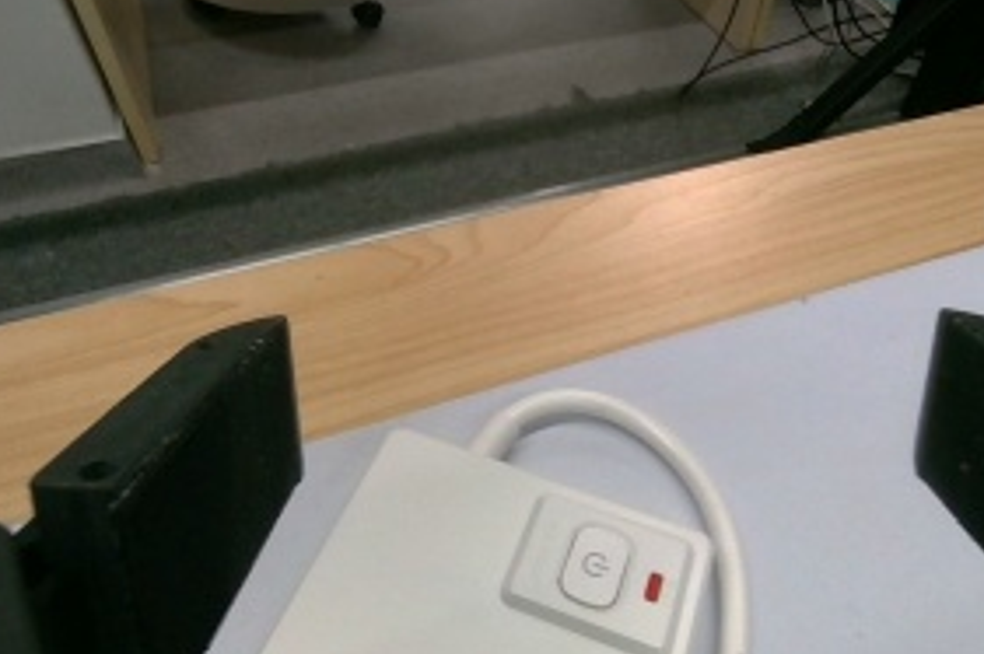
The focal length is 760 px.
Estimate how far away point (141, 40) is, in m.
1.489
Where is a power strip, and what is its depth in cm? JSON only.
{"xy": [495, 603], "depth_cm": 16.8}
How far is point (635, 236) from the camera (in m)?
0.315
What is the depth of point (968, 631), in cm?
19.2
